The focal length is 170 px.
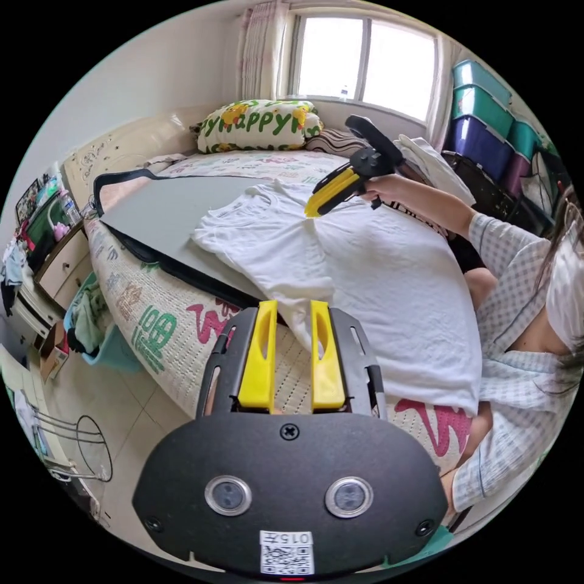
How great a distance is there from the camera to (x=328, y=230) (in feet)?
0.997

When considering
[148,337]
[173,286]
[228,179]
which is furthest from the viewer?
[228,179]

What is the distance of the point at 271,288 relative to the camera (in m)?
0.201

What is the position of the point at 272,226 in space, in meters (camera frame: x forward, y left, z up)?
(0.304, 0.039, 0.132)

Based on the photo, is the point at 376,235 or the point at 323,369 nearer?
the point at 323,369

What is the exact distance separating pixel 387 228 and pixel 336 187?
180 millimetres

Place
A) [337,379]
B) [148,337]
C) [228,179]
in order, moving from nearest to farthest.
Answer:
[337,379]
[148,337]
[228,179]

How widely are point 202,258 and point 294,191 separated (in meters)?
0.303

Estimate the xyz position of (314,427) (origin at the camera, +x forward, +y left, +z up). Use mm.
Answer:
(46, -7, -43)

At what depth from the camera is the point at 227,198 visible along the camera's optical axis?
1.283 ft

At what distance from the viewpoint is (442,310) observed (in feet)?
0.677

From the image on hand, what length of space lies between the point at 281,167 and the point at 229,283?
65.6cm

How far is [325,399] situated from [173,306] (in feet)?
0.792

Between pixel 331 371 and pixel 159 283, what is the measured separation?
0.306 m

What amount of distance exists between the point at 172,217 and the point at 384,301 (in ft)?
1.620

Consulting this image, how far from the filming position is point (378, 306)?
20.8 centimetres

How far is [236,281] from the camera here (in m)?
0.223

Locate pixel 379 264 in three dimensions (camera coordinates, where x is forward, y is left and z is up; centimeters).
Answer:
(25.6, -14.0, 5.3)

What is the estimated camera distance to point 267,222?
314 mm

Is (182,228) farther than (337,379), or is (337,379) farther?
(182,228)

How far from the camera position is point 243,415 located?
0.161 feet

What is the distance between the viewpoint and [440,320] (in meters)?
0.196

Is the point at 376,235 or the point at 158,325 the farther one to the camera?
the point at 376,235
